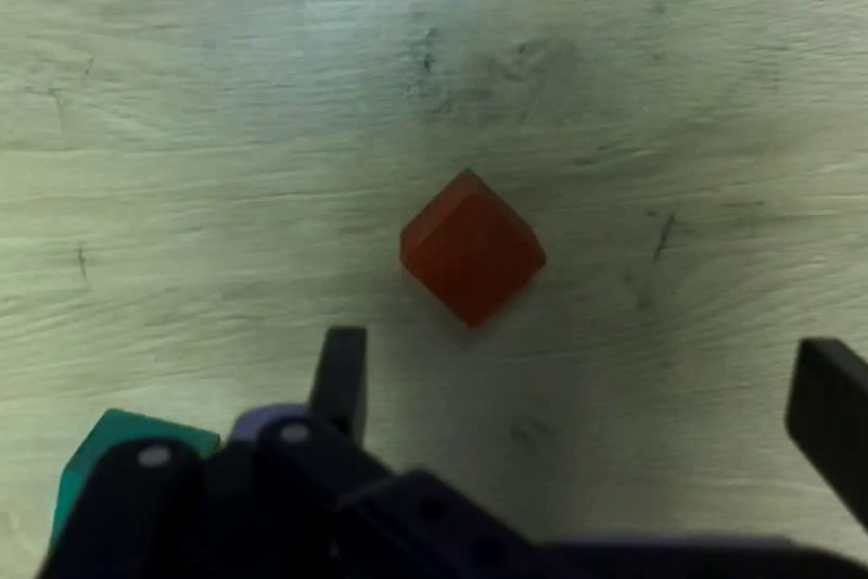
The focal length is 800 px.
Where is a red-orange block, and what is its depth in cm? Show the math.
Location: (468, 243)
Edges: (432, 290), (512, 209)
Size in the image = sqrt((512 - 432)^2 + (290 - 209)^2) = 114 px
Actual size: about 4.2 cm
Distance from the camera = focal length * actual size / size in the image = 800 * 4.2 / 114 = 29.5 cm
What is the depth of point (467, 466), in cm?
36.7
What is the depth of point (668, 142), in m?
0.32
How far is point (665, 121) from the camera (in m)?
0.31
